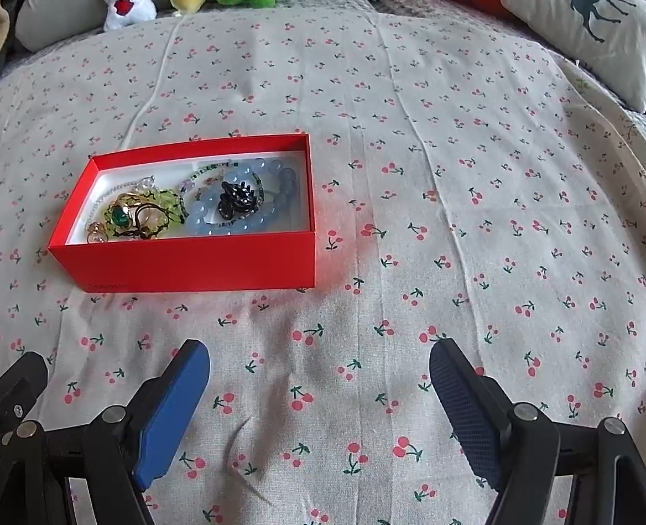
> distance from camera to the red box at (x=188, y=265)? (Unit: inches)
7.8in
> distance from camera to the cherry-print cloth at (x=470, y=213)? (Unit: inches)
10.4in
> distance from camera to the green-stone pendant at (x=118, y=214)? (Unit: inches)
7.8in
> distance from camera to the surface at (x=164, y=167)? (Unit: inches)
9.2in
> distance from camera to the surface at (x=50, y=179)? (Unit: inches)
10.7in
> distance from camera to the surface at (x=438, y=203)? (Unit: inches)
10.5in
